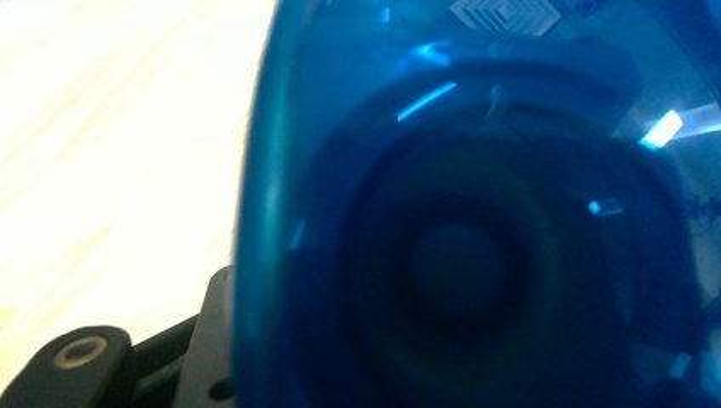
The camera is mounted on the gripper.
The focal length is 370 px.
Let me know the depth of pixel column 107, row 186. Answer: Depth: 23.9 centimeters.
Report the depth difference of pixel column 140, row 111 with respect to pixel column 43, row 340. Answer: About 3.6 centimeters further away.
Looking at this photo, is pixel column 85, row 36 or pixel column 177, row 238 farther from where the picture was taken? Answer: Probably pixel column 85, row 36.
